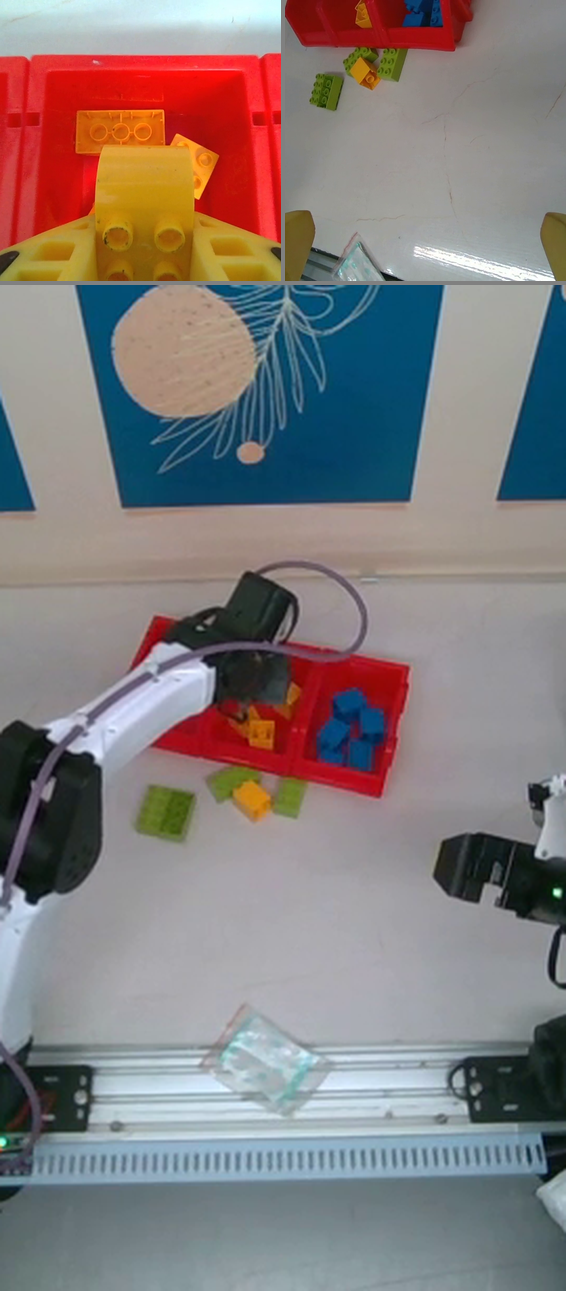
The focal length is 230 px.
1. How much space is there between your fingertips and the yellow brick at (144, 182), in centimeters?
2.9
